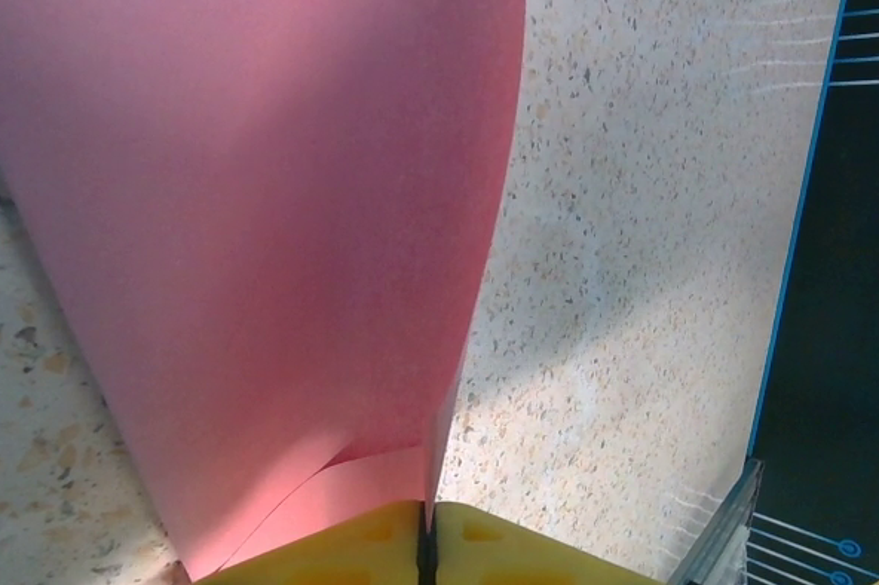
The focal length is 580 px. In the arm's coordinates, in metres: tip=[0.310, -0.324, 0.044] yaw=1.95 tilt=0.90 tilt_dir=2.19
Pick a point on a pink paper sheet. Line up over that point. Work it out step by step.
Pink paper sheet: pixel (253, 153)
Where the gripper would land: (296, 460)
Offset right in the picture ~ -0.005 m
Offset up in the picture ~ 0.059 m
Picture right, in the arm's axes = (cos(yaw), sin(yaw)) = (cos(1.95), sin(1.95)) = (-0.370, 0.929)
Picture up, in the arm's axes = (-sin(yaw), cos(yaw)) = (-0.929, -0.370)
Move = offset right * picture right + offset up * picture up = -0.005 * (-0.370, 0.929) + 0.059 * (-0.929, -0.370) = (-0.053, -0.026) m
Goal = tip + move = (0.310, -0.324) + (-0.053, -0.026) = (0.257, -0.350) m
Distance to move = sqrt((-0.053)**2 + (-0.026)**2) = 0.059 m
Lined up before the move (within 0.02 m)? 0.059 >= 0.02, so no
